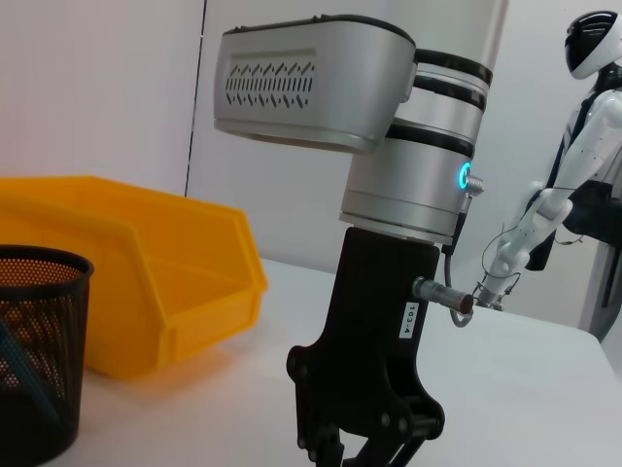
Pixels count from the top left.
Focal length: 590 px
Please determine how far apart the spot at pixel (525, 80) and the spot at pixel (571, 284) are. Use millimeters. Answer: Approximately 781 mm.
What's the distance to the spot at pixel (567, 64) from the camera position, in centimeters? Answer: Approximately 191.3 cm.
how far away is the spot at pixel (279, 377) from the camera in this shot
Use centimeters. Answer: Approximately 47.7 cm.
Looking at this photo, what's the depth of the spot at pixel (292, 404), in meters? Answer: Approximately 0.436 m.
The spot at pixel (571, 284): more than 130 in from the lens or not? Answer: No.
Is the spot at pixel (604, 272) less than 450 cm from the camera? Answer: Yes.
